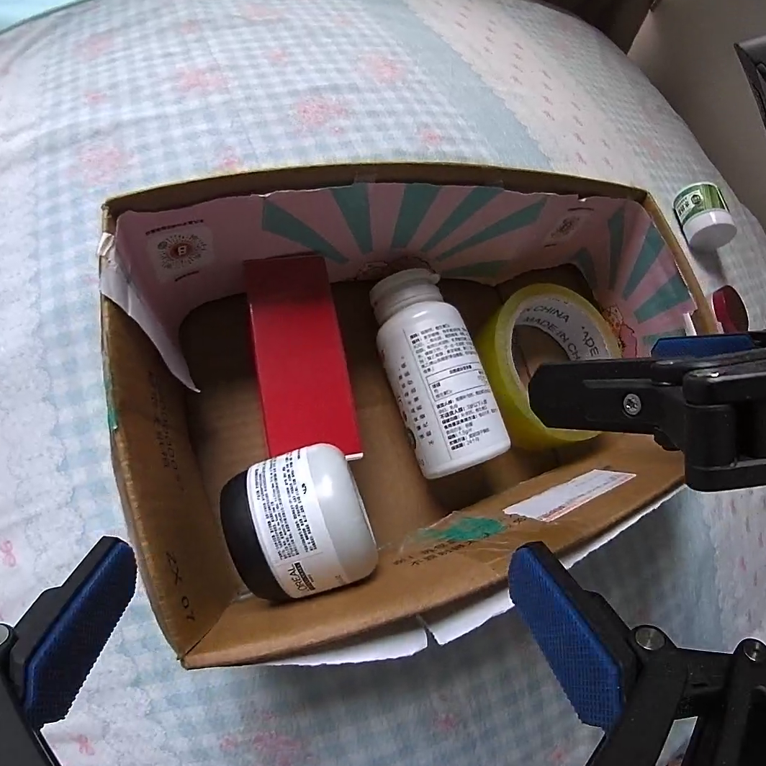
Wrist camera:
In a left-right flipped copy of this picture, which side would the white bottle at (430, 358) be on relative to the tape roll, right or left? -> Right.
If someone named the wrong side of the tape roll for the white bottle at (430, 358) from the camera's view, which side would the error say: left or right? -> Right.
